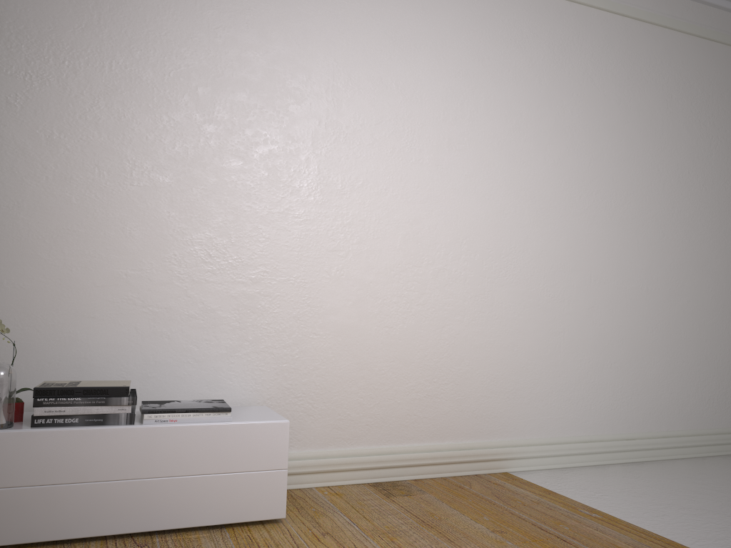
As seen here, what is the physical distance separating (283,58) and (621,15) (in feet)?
7.70

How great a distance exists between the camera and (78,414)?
2.36 meters

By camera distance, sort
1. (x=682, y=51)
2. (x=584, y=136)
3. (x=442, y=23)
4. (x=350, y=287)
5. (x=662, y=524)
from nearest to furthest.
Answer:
(x=662, y=524) < (x=350, y=287) < (x=442, y=23) < (x=584, y=136) < (x=682, y=51)

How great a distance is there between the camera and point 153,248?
9.69 feet

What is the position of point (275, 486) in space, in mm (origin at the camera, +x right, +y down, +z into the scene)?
(-474, 872, 2596)

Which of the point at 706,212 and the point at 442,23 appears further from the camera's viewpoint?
the point at 706,212

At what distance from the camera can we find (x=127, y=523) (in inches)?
93.4

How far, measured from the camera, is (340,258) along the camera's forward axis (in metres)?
3.32

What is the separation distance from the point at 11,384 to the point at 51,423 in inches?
7.8

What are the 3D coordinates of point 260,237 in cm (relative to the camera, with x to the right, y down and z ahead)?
(-65, -18, 316)

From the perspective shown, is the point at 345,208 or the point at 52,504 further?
the point at 345,208

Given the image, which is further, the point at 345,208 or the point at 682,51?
the point at 682,51

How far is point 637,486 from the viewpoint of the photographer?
11.3 feet

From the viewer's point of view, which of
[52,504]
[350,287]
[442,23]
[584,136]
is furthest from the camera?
[584,136]

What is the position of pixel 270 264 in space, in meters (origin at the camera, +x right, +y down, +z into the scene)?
(-0.60, -0.05, 3.17)

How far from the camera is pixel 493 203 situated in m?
3.71

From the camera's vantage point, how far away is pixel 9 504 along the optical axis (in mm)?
2227

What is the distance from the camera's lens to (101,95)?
290 cm

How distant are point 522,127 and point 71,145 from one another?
2.46 meters

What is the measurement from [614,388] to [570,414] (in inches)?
15.0

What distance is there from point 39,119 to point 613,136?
10.7ft

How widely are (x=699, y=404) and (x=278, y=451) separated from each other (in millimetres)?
3051

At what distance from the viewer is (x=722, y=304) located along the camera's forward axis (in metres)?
4.41
